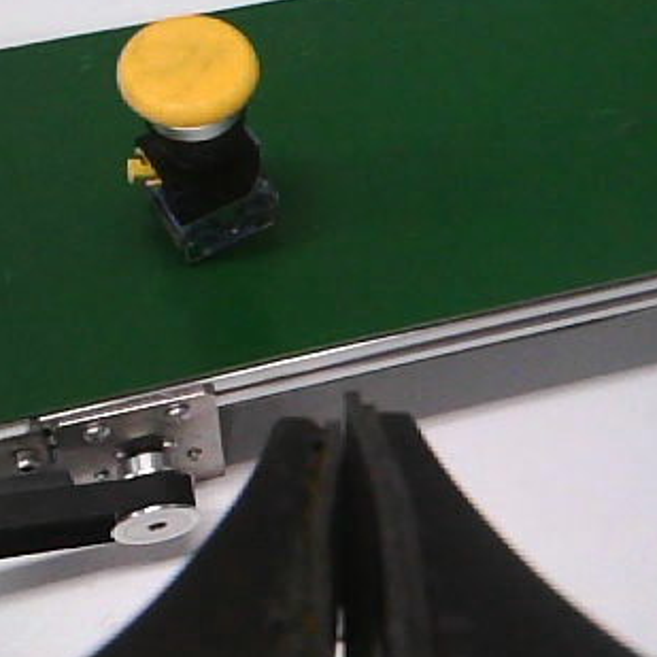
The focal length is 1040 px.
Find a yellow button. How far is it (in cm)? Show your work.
Location: (188, 69)
Edge pixels: (118, 72), (258, 72)
Span in the image = 258 - 118 = 140 px
Physical span ≈ 3.8 cm
Depth = focal length × physical span / span in the image = 1040 × 3.8 / 140 = 28.2 cm
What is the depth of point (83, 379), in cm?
31.2
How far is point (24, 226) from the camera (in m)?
0.342
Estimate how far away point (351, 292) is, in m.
0.329
